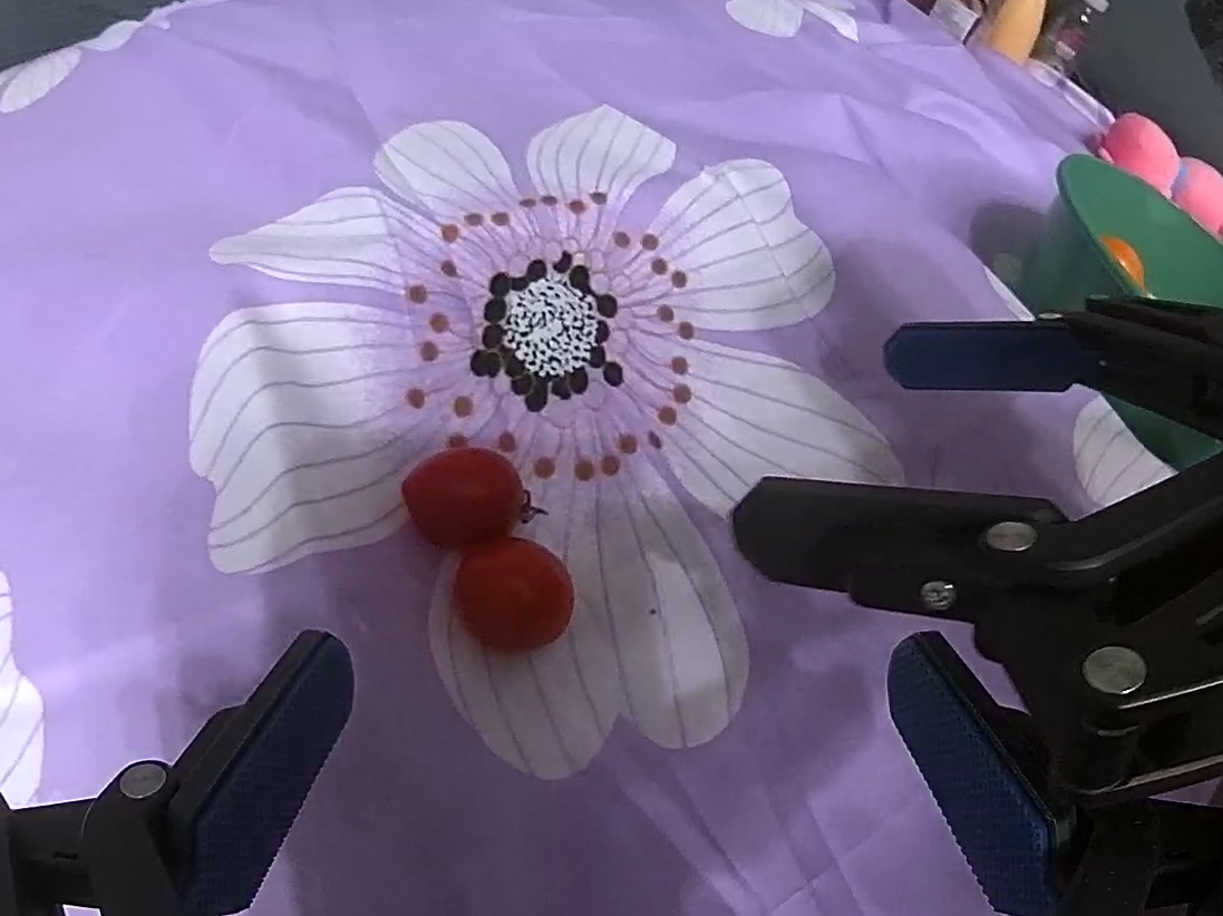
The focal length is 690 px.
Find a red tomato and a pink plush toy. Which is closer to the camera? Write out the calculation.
Red tomato: at (512, 591), depth: about 15.6 cm
Pink plush toy: at (1137, 148), depth: about 49.7 cm
Comparison: 15.6 < 49.7
Closer: red tomato
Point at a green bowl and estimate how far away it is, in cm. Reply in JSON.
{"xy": [1069, 269], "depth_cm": 24.3}
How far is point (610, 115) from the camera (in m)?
0.28
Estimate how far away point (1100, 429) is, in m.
0.22
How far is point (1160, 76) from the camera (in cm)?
56.0
